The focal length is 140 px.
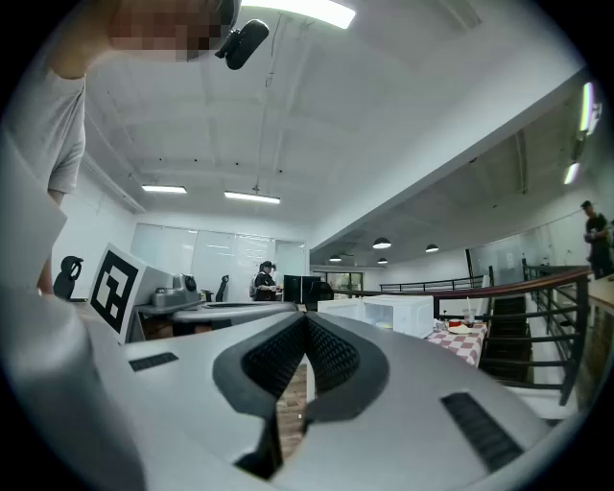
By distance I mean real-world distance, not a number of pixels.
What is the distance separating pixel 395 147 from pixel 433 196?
2.675m

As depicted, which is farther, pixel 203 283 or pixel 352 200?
pixel 203 283

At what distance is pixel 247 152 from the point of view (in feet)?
8.895

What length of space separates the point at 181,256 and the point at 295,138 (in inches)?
155.19

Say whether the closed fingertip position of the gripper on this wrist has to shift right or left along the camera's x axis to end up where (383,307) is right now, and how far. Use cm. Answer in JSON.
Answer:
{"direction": "right", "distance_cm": 64.4}

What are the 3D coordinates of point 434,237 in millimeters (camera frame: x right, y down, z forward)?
(4626, -256, 4314)

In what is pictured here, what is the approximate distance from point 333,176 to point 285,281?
2.625 metres

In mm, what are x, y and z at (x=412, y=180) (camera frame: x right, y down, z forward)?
(1158, -708, 1330)

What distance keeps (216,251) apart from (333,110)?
406.0 cm

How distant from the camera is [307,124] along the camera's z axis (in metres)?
2.176

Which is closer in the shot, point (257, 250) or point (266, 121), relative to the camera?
point (266, 121)

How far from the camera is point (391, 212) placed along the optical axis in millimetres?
4009

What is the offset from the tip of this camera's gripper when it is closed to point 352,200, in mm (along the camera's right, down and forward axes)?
(811, -835, 2376)

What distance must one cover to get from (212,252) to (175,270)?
1.130m

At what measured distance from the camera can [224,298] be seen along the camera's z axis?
3208 mm

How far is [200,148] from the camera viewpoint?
7.842 ft

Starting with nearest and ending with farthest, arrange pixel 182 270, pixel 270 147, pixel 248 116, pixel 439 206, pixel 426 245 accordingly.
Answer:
pixel 248 116, pixel 270 147, pixel 182 270, pixel 439 206, pixel 426 245

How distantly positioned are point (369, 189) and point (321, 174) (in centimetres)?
173.3

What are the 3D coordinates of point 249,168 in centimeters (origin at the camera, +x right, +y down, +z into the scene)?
(-139.7, -183.6, 312.1)

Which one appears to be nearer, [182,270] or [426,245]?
[182,270]

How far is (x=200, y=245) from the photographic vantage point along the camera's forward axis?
10.940 ft

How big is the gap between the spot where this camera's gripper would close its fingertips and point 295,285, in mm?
2227

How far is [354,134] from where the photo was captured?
2.322 m

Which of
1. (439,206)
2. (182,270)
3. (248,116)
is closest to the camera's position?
(248,116)

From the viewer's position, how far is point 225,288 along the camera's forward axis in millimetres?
3289

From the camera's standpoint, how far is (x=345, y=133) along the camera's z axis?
2325 mm

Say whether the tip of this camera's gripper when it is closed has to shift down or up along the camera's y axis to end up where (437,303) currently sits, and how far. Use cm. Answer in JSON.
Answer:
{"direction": "down", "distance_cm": 44.6}
